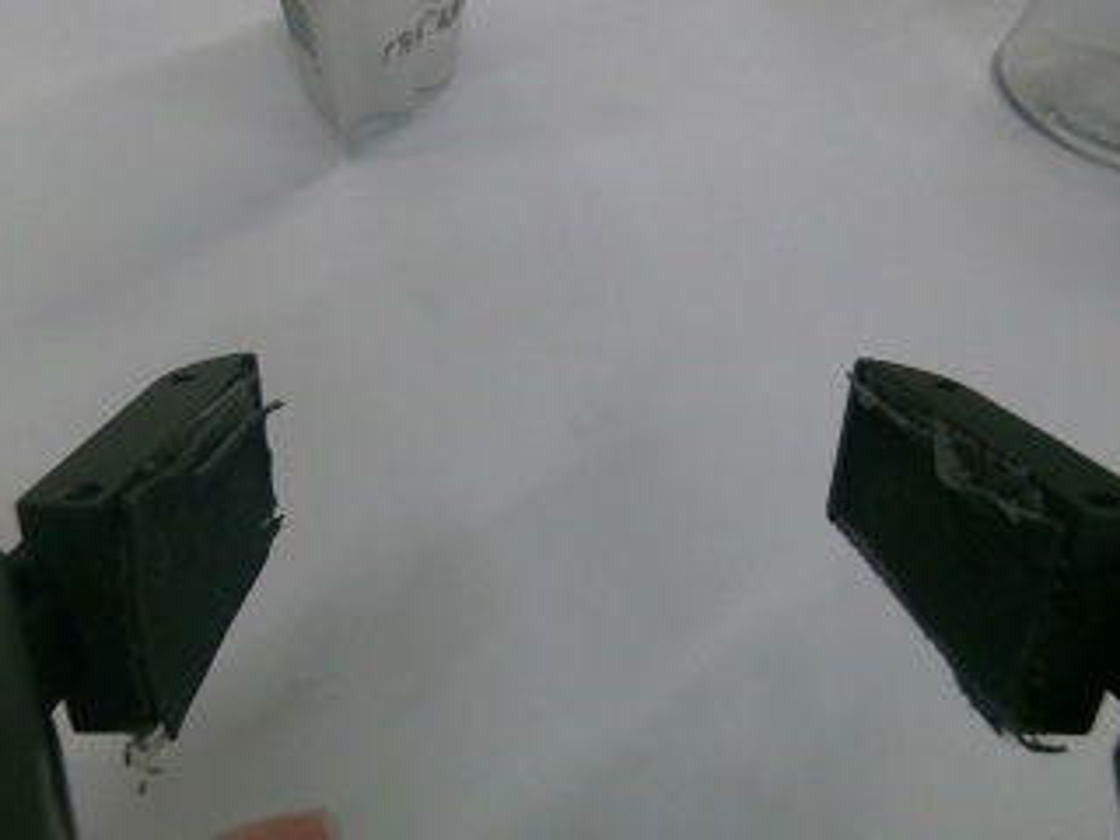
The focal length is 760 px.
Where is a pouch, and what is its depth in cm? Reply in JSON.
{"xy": [369, 61], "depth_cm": 18.6}
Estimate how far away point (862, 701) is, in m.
0.141
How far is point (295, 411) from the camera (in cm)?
15.5
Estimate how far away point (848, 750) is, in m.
0.136
